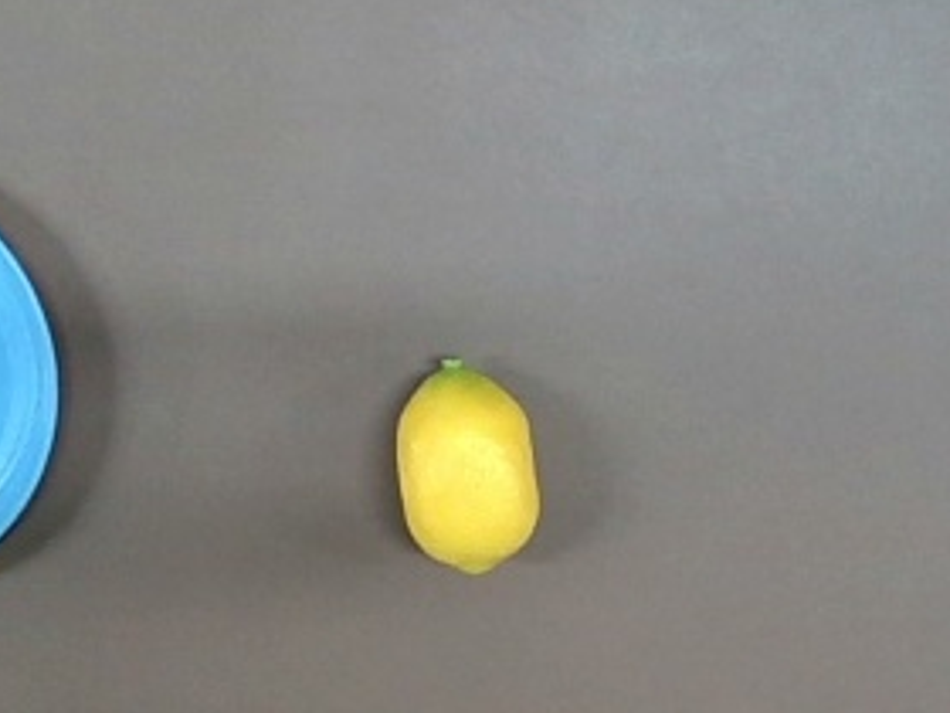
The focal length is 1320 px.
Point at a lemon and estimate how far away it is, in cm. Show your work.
Position in the image: (469, 494)
Edge pixels: (451, 358), (480, 573)
Size in pixels = sqrt((480 - 451)^2 + (573 - 358)^2) = 217 px
Actual size: about 9.4 cm
Distance = focal length * actual size / size in pixels = 1320 * 9.4 / 217 = 57.2 cm
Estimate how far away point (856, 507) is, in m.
0.608
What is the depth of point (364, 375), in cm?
60.0
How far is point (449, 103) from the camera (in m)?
0.579
